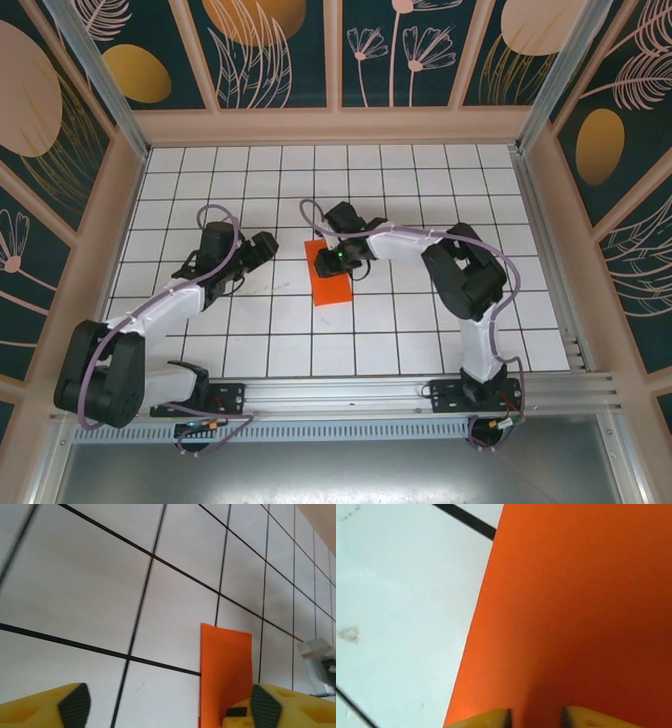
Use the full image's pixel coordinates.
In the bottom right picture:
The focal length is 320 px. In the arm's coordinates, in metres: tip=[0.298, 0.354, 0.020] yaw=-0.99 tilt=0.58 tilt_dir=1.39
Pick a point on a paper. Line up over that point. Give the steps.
Paper: at (635, 571)
Where the gripper would land: (543, 718)
Error right in the image ≈ 0.027 m
Error up in the image ≈ 0.043 m
Image right, in the arm's axes = (cos(yaw), sin(yaw)) = (cos(-0.99), sin(-0.99)) = (0.549, -0.836)
Image up, in the arm's axes = (-sin(yaw), cos(yaw)) = (0.836, 0.549)
Move = error right * image right + error up * image up = 0.027 * (0.549, -0.836) + 0.043 * (0.836, 0.549) = (0.051, 0.001) m
Target = tip + move = (0.298, 0.354) + (0.051, 0.001) = (0.349, 0.355) m
Distance to move = sqrt(0.051^2 + 0.001^2) = 0.051 m
Lined up before moving (within 0.02 m)? 0.051 >= 0.02, so no
